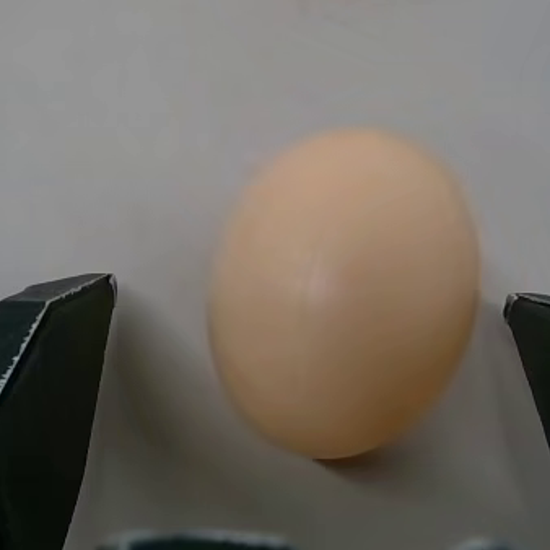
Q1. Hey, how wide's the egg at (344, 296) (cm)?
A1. 3.8 centimetres

